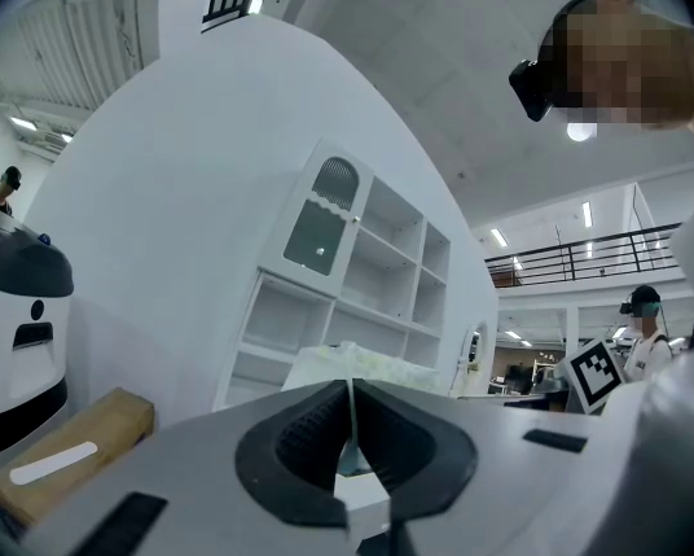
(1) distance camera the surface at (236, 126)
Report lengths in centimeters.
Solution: 79.4 centimeters or so.
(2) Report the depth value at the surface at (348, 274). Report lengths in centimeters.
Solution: 102.8 centimeters.
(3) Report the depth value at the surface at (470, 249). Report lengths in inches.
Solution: About 73.2 inches.
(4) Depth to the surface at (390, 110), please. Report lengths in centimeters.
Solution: That's 152.8 centimeters.
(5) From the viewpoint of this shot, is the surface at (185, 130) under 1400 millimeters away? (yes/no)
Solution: Yes
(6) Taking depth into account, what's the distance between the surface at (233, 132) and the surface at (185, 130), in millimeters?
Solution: They're about 250 millimeters apart.
